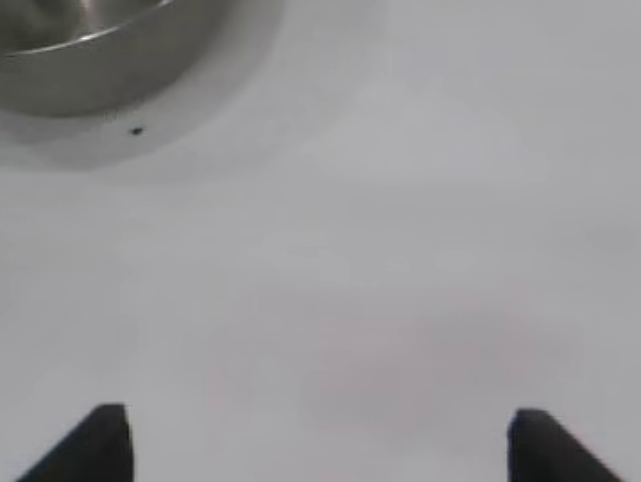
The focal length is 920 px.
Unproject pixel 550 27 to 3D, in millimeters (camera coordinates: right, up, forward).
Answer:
(109, 101, 436)

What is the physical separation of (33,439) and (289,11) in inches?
9.24

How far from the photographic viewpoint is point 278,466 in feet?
1.09

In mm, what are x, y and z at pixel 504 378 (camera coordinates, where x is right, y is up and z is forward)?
(69, -52, 344)

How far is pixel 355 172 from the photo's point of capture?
1.305 feet

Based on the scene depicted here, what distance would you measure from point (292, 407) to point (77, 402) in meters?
0.08

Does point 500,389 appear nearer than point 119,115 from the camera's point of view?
Yes

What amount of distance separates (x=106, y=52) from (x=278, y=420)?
157mm

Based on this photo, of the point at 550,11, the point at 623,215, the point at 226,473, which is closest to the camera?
the point at 226,473

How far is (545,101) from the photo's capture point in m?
0.41

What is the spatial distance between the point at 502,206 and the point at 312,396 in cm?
11.5

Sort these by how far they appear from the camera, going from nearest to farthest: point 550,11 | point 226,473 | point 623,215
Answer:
point 226,473 < point 623,215 < point 550,11

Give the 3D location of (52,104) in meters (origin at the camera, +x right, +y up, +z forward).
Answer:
(-0.115, 0.059, 0.396)

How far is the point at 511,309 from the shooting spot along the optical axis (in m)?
0.36

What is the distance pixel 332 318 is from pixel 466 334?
5.2cm

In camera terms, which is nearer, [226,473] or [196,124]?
[226,473]

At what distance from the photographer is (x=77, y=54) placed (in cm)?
35.3

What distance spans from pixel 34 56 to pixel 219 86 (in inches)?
4.00

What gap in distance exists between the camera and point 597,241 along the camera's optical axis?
0.37 meters

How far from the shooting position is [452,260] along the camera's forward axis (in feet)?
1.22

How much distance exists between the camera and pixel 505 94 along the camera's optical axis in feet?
1.37

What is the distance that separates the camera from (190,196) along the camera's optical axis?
39.6 cm

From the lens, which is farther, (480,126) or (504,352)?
(480,126)
